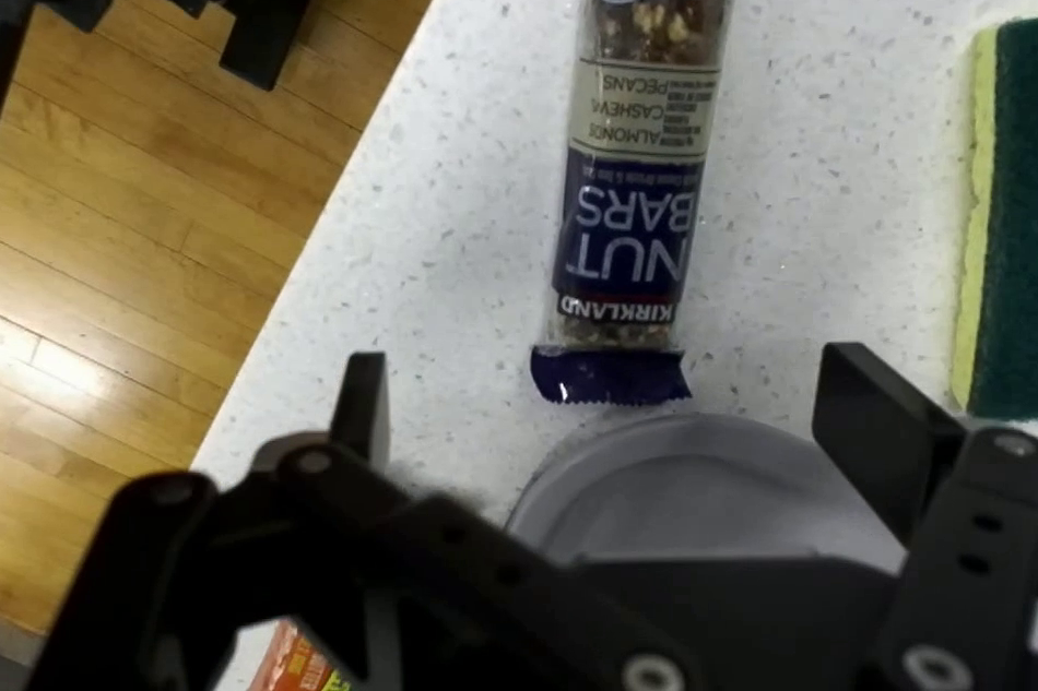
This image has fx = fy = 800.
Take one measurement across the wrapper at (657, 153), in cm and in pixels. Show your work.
Real size ~ 3.5 cm
Opposite edges: (568, 142), (706, 160)
Size in the image = sqrt((706 - 568)**2 + (160 - 142)**2) = 139 px
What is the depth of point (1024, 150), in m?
0.195
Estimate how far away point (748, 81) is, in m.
0.209
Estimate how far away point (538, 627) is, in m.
0.075
